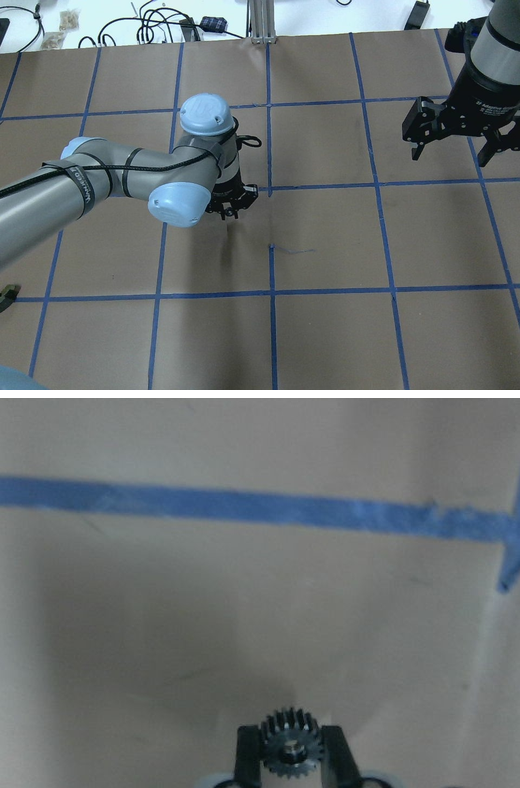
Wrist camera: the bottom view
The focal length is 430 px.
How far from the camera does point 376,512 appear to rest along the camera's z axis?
14.6 centimetres

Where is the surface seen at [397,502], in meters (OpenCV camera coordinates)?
(0.046, -0.030, 0.145)

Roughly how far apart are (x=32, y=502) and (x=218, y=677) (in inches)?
3.51

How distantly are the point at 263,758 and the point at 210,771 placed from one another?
0.151 ft

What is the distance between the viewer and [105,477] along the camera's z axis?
14.4cm

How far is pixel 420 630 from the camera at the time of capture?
15.7 centimetres

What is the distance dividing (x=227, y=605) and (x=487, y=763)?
121 millimetres

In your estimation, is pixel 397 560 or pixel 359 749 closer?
pixel 397 560

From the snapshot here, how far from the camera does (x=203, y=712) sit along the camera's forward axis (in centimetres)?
16.8

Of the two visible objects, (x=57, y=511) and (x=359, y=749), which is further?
(x=359, y=749)

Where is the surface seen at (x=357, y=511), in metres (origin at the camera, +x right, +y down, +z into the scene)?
(0.033, -0.027, 0.146)

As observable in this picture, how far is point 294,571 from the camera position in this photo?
0.152 meters

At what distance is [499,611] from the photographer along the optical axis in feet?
0.508

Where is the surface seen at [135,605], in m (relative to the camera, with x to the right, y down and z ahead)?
(-0.045, 0.004, 0.156)

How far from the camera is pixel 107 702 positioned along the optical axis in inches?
6.58

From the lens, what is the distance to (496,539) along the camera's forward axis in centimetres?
14.8

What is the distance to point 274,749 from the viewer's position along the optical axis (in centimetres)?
13.9

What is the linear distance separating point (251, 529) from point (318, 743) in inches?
2.93

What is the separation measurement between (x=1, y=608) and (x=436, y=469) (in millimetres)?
159
